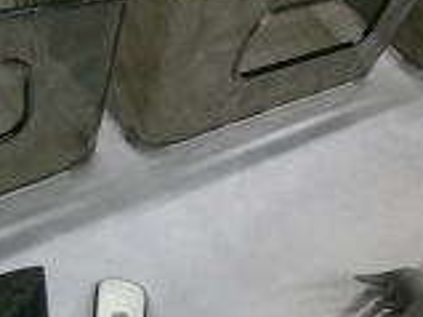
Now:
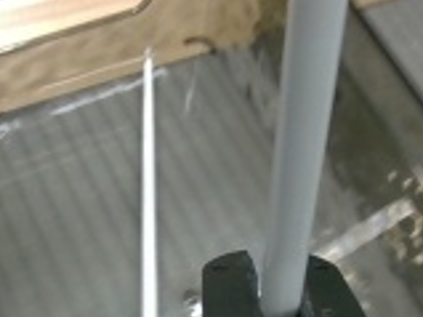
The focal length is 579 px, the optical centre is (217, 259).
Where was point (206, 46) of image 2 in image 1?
out of view
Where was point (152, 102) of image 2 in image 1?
out of view
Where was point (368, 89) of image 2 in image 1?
out of view
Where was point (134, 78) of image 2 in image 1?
out of view
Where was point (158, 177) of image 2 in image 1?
out of view
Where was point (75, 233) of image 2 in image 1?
out of view
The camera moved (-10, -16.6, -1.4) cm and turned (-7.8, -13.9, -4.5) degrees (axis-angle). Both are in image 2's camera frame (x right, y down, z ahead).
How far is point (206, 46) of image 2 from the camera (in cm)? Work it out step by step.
Match in image 1: out of view, so can't triangulate
Depth by eye ≈ 30.0 cm
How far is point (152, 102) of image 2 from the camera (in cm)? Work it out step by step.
Match in image 1: out of view, so can't triangulate
Depth by eye ≈ 28.4 cm
